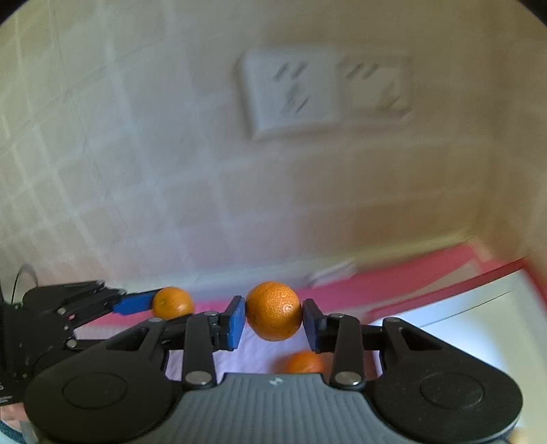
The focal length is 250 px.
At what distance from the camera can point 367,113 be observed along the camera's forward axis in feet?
0.737

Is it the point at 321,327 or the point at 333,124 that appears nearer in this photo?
the point at 321,327

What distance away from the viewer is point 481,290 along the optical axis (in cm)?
21.8

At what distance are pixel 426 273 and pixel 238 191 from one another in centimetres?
27.1

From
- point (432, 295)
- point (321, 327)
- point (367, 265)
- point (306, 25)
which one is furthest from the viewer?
point (367, 265)

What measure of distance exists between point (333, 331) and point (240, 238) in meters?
0.241

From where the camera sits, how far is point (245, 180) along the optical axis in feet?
0.896

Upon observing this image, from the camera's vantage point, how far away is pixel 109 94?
0.192 metres

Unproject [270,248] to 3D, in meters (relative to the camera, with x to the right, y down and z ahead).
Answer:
(-0.009, 0.009, 0.337)

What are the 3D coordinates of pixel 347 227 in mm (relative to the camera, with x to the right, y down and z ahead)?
(92, -17, 322)

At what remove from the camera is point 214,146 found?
24.6 centimetres

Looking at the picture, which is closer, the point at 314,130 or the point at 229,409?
the point at 229,409

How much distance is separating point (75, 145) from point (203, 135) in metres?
0.171

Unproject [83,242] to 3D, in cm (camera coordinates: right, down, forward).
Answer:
(-30.3, 0.2, 31.2)

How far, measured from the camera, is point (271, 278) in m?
0.351

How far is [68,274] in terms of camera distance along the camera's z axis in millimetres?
354

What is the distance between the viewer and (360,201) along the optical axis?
0.975ft

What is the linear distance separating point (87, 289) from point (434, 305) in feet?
1.079

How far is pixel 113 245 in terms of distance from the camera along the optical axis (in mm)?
320

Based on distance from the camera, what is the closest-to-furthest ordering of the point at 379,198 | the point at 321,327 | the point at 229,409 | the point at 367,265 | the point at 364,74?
the point at 229,409 → the point at 321,327 → the point at 364,74 → the point at 379,198 → the point at 367,265

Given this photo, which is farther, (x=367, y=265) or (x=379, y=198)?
(x=367, y=265)

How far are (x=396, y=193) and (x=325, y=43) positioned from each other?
0.645 ft

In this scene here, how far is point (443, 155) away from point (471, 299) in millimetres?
179
